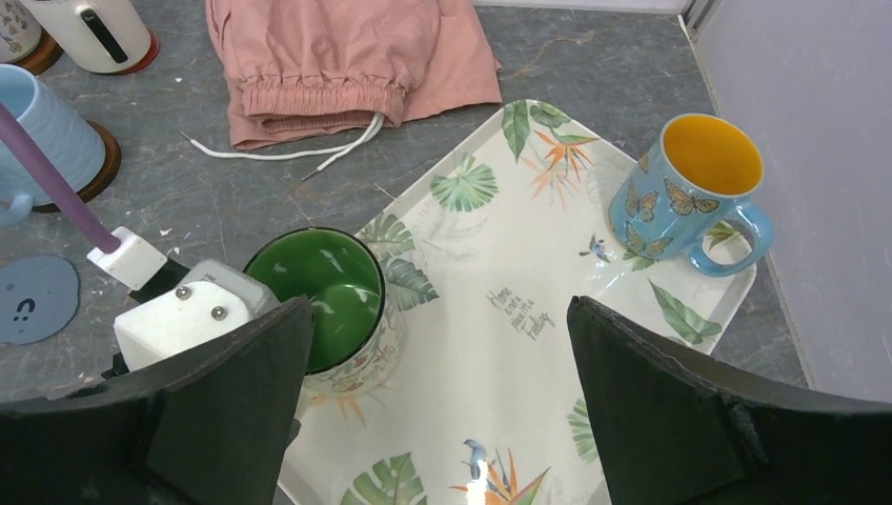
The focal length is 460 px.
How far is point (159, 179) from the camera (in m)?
0.465
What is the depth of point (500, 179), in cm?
47.7
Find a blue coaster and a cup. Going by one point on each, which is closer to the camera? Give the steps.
Blue coaster: at (38, 279), depth ≈ 41.2 cm
Cup: at (661, 192), depth ≈ 36.9 cm
Comparison: 36.9 < 41.2
Closer to the camera: cup
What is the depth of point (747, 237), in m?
0.456
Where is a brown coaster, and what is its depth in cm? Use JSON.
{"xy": [94, 188], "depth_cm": 44.6}
